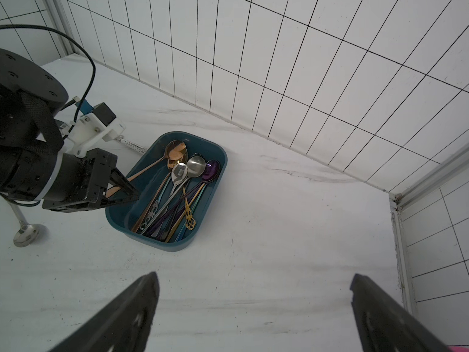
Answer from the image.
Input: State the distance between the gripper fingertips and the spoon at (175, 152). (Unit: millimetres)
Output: I estimate 438 millimetres.
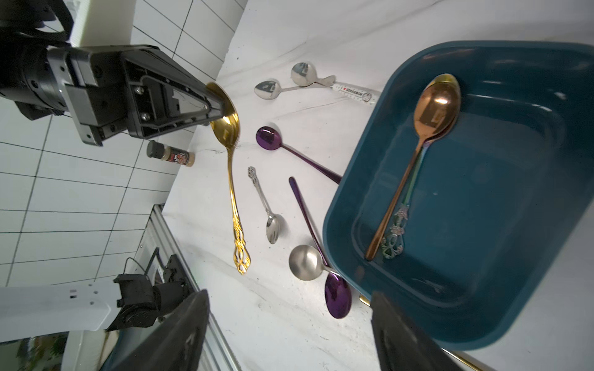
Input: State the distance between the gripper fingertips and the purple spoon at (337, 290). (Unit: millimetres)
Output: I estimate 207 millimetres.
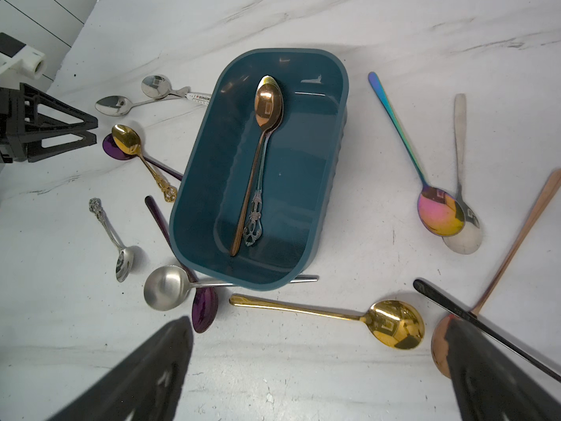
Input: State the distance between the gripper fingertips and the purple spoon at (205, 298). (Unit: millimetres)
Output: I estimate 258 millimetres.
